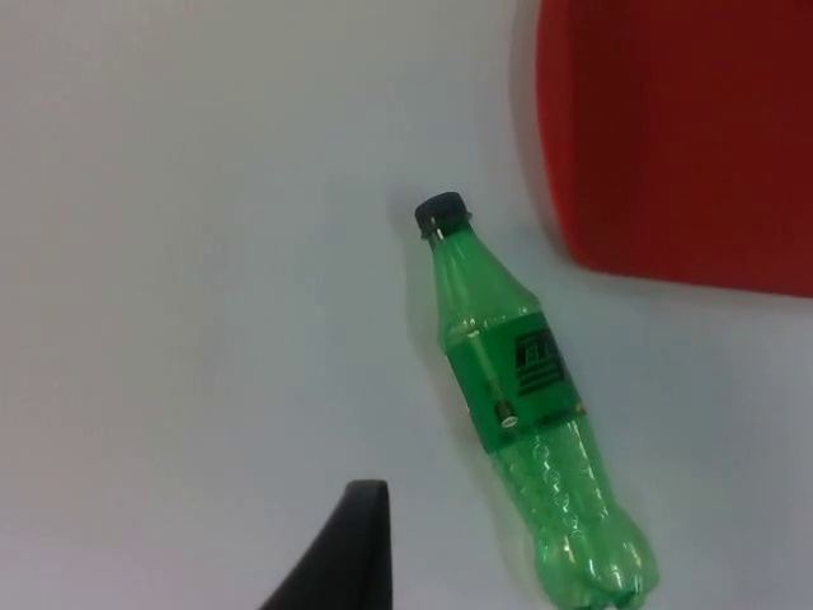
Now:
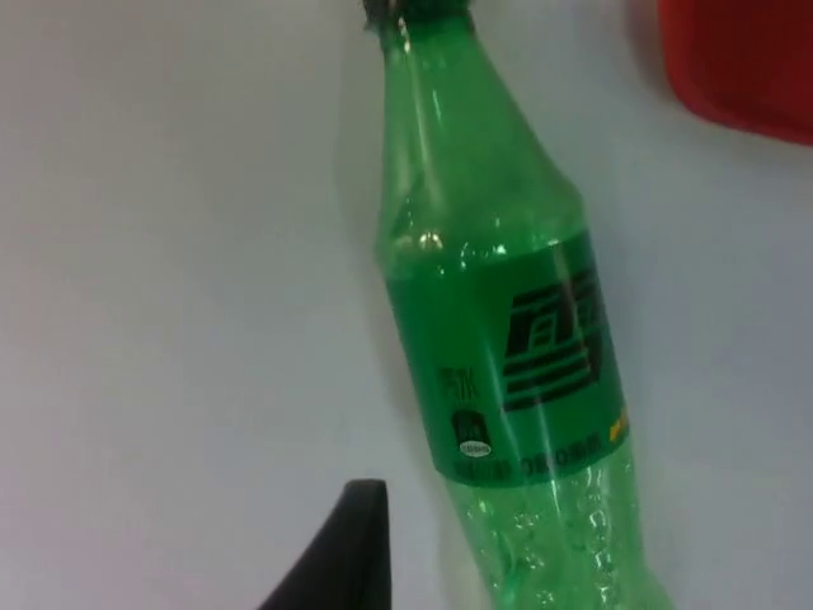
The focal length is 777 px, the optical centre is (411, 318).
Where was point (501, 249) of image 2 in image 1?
[504, 316]
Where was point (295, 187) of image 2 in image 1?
[387, 321]
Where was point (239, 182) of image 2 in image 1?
[358, 320]
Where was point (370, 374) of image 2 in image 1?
[439, 420]
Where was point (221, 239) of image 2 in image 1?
[352, 350]
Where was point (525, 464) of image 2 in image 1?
[536, 422]
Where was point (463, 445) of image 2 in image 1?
[502, 423]
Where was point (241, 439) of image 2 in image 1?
[372, 462]
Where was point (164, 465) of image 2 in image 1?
[330, 479]
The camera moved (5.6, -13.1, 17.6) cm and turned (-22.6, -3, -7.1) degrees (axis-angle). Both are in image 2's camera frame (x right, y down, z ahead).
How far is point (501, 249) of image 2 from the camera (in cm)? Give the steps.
Match in image 1: (504, 316)
Lens distortion: small
With the camera's turn undone = (504, 316) rotated by (22.6, 3, 7.1) degrees = (575, 8)
Parallax in y = 8 - 249 = -241 px
Pixels from centre = 8 - 318 = -310 px
Depth = (focal length * move down - pixels from centre * move ahead) / parallax = (777 * (-13.1) - (-310) * 17.6) / (-241) = (-10178.7 - (-5456)) / (-241) = -4722.7 / (-241) = 19.6 cm
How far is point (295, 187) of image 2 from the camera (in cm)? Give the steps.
Match in image 1: (387, 321)
Lens distortion: small
With the camera's turn undone = (387, 321) rotated by (22.6, 3, 7.1) degrees = (448, -2)
Parallax in y = -2 - 187 = -189 px
Pixels from centre = -2 - 318 = -320 px
Depth = (focal length * move down - pixels from centre * move ahead) / parallax = (777 * (-13.1) - (-320) * 17.6) / (-189) = (-10178.7 - (-5632)) / (-189) = -4546.7 / (-189) = 24.1 cm
